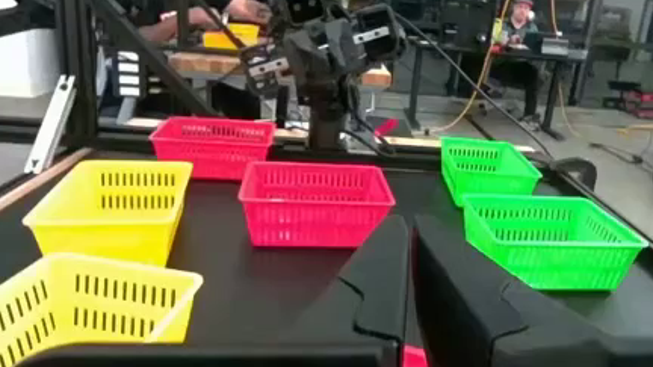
* **estimated depth of pixel (404, 272):** 0.08 m
* **estimated depth of pixel (617, 107):** 4.50 m
* **estimated depth of pixel (513, 92):** 4.57 m
* **estimated depth of pixel (519, 26):** 4.08 m
* **estimated depth of pixel (476, 290):** 0.07 m
